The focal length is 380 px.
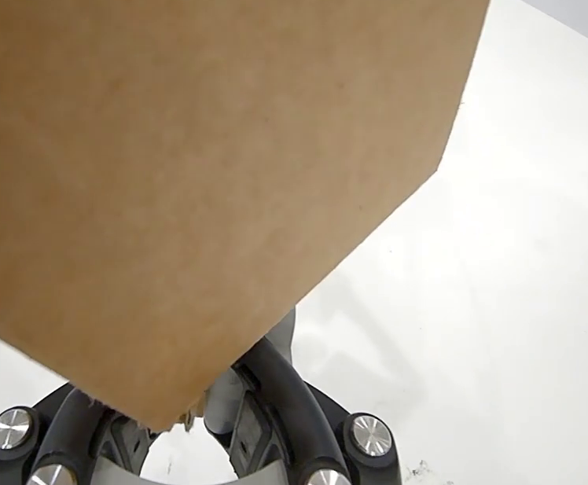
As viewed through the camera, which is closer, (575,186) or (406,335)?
(406,335)

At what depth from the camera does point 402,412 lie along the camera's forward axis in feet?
0.71

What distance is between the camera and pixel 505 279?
0.824 feet

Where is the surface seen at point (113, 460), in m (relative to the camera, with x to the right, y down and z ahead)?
(-0.035, 0.043, 0.068)

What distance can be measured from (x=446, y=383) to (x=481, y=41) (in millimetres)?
289

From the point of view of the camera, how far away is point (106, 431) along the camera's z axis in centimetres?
6.5

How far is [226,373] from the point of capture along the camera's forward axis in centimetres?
8.2

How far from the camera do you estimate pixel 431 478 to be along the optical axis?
0.665ft

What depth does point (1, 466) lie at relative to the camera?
0.06m

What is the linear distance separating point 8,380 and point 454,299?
0.961ft

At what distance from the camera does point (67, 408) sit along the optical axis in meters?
0.07

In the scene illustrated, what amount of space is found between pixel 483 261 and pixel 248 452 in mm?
218

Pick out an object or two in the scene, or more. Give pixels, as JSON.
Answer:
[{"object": "carton", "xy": [118, 67]}]

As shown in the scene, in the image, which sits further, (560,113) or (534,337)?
(560,113)

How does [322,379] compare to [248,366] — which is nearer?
[248,366]

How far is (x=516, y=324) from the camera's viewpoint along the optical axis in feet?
0.78

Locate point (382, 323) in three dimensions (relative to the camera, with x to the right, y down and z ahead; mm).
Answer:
(48, 50, 240)

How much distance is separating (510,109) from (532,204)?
84 millimetres
